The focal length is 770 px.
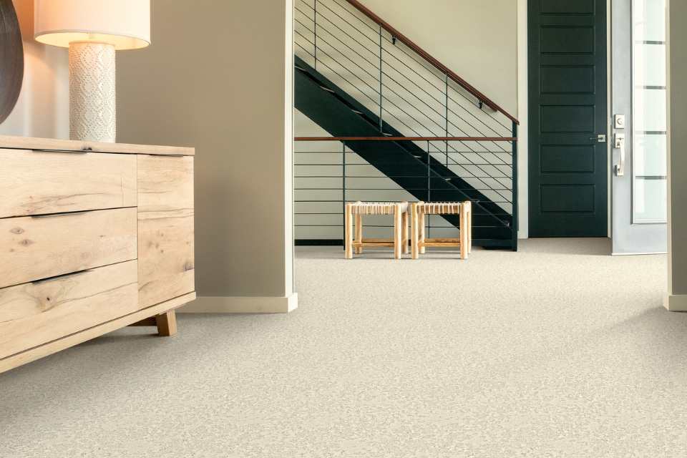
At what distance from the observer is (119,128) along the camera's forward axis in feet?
10.5

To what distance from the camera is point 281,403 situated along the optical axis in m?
1.85

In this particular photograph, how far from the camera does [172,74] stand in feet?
10.5

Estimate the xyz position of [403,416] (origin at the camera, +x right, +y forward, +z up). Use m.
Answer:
(0.14, 1.75, -0.43)

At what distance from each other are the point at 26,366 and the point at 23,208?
684 millimetres

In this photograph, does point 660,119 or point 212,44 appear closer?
point 212,44

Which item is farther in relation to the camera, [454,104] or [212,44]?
[454,104]

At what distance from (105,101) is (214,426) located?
1300mm

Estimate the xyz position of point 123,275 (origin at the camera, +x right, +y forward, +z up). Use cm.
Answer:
(-65, 227, -14)

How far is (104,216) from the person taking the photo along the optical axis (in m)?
2.17

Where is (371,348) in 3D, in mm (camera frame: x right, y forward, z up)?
(92, 2484, -389)

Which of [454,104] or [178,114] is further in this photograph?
[454,104]

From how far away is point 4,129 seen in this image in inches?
95.8

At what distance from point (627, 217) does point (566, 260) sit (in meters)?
0.59

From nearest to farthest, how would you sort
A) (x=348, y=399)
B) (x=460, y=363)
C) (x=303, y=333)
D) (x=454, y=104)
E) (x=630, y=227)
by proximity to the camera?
(x=348, y=399) < (x=460, y=363) < (x=303, y=333) < (x=630, y=227) < (x=454, y=104)

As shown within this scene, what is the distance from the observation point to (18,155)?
5.78 ft

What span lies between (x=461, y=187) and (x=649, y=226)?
5.57 feet

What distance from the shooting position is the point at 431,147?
7.13m

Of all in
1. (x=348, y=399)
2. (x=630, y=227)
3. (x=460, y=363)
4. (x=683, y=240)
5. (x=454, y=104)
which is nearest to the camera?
(x=348, y=399)

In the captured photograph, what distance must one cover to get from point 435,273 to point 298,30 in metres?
3.31

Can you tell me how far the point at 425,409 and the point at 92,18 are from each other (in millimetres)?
1566

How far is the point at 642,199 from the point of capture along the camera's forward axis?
5609mm

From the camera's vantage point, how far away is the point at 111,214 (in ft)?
7.26
